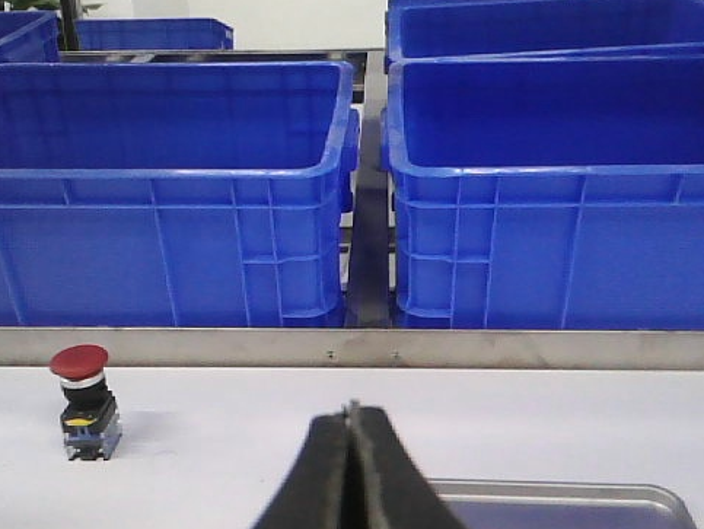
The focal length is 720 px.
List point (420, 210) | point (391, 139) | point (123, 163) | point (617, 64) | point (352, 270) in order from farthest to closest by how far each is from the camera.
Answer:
point (123, 163) > point (617, 64) > point (352, 270) > point (391, 139) > point (420, 210)

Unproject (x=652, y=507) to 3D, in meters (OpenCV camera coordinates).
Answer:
(0.183, 0.149, 0.446)

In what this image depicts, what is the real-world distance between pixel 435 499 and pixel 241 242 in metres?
0.50

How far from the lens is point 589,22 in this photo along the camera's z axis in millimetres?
1047

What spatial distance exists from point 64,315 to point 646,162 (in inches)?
25.14

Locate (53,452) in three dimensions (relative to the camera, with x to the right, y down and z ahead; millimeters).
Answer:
(-215, 135, 516)

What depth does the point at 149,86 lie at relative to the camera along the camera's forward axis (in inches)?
32.21

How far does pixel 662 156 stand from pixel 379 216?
329 mm

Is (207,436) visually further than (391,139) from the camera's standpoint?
No

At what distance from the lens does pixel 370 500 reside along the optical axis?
86 millimetres

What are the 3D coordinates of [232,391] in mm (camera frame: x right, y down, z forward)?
(-98, 104, 584)

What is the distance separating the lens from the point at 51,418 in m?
0.55

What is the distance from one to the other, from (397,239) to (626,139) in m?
0.36

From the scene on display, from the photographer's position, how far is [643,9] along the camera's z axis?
1.04 meters

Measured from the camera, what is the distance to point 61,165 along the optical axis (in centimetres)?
86.3

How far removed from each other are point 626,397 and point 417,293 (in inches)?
7.09

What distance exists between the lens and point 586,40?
3.461 ft

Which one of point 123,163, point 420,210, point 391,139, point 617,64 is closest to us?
point 420,210

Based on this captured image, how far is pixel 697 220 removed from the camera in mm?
544

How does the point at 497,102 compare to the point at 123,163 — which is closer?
the point at 497,102

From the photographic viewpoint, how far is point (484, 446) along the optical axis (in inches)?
20.20

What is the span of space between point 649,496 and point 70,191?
0.46m

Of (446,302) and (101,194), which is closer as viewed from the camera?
(101,194)
